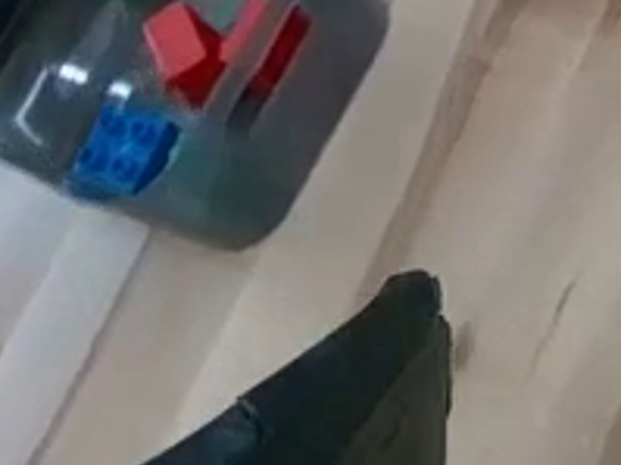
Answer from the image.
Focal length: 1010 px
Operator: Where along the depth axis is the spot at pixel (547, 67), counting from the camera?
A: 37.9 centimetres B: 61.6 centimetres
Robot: A: 37.9 centimetres
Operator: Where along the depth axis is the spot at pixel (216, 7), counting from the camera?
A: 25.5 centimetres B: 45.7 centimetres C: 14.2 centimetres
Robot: B: 45.7 centimetres
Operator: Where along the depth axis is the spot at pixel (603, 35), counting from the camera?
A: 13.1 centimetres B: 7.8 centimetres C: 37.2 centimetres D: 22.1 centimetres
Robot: C: 37.2 centimetres
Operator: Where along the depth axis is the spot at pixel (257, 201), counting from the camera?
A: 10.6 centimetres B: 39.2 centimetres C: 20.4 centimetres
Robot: B: 39.2 centimetres
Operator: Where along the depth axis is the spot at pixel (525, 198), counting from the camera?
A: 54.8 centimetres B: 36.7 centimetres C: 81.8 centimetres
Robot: B: 36.7 centimetres
